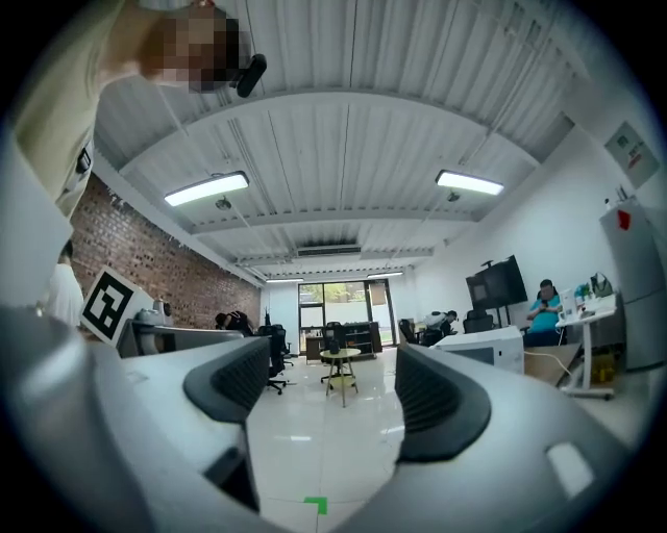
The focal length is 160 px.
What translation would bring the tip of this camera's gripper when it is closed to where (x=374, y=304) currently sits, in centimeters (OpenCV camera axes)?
(131.1, 142.9, 446.9)

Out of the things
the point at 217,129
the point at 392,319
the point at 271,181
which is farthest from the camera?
the point at 392,319

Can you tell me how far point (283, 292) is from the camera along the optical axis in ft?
16.436

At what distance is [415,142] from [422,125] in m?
0.237

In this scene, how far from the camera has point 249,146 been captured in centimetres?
161.6

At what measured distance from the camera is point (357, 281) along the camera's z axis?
4850mm

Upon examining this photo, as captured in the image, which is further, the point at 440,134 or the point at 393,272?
the point at 393,272

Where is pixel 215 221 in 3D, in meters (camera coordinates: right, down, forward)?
(-2.401, -0.712, 2.786)

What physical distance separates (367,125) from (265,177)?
155.4 centimetres

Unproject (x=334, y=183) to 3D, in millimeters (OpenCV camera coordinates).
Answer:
(36, -1090, 2261)

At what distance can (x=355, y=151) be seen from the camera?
1.795 m

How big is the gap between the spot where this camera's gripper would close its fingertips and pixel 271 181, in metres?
2.529

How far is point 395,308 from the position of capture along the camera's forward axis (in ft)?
14.807

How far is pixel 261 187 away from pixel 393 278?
447.5cm

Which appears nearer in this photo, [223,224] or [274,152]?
[274,152]

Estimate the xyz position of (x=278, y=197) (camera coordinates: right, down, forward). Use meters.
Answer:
(-0.878, -0.973, 2.461)

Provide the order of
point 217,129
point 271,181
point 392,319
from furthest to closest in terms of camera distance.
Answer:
point 392,319 → point 271,181 → point 217,129

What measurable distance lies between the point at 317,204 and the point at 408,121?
5.984ft

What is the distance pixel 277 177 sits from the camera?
6.928ft

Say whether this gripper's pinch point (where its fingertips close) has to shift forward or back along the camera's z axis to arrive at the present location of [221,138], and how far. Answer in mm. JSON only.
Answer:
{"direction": "forward", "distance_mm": 1329}

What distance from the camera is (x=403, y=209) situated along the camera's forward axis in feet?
9.157

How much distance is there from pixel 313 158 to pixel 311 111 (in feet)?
2.002

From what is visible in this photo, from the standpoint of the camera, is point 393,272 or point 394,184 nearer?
point 394,184

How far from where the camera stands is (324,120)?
1.425m

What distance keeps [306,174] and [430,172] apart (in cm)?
185.3

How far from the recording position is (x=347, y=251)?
3.823 m

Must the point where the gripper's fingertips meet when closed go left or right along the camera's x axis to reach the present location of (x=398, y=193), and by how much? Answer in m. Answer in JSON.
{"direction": "right", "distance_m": 1.122}
